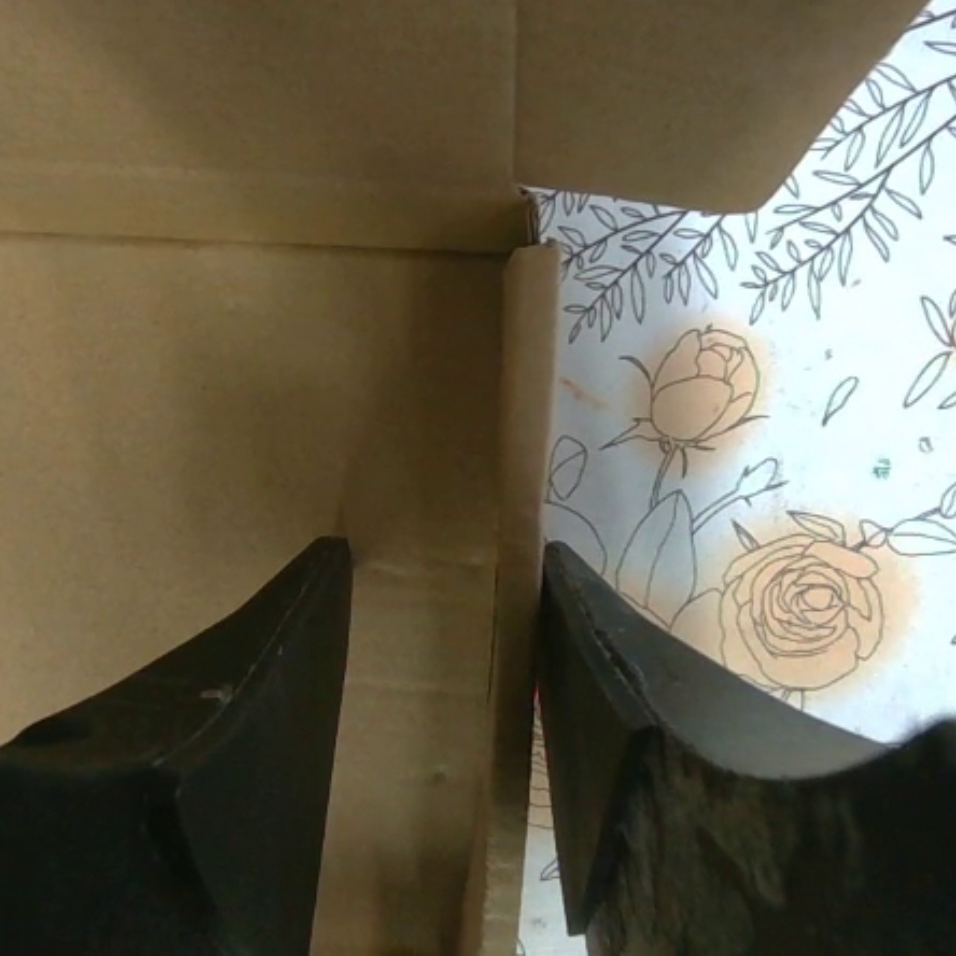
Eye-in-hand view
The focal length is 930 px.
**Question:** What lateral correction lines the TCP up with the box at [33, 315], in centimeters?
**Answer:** left 6.7 centimetres

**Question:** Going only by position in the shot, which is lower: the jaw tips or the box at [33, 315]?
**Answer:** the jaw tips

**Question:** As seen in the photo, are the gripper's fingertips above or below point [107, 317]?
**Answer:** below

